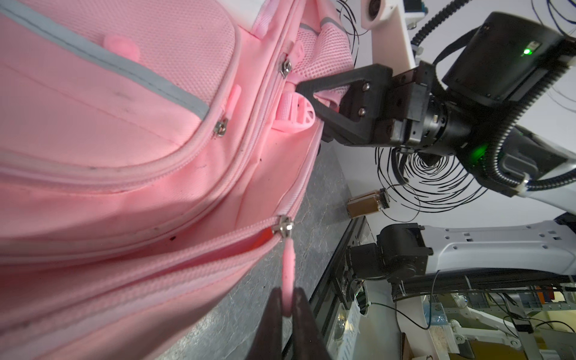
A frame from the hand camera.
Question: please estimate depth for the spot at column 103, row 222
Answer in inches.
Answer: around 3.2 inches

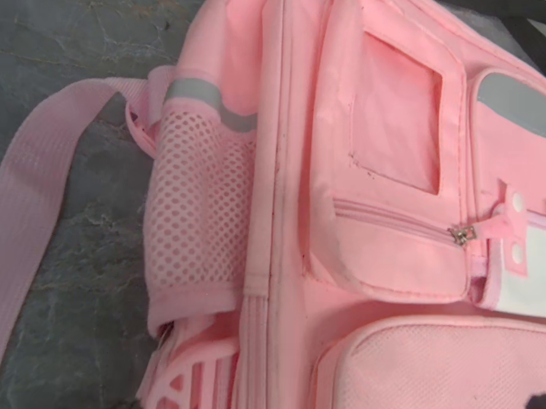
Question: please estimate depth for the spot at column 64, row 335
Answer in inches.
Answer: around 7.4 inches

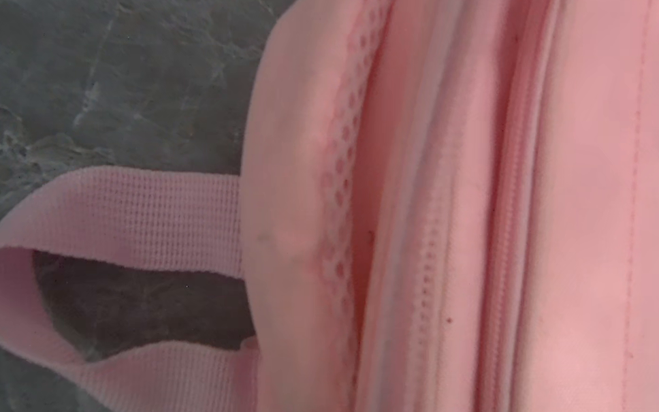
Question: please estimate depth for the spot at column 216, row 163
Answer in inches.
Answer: around 5.2 inches

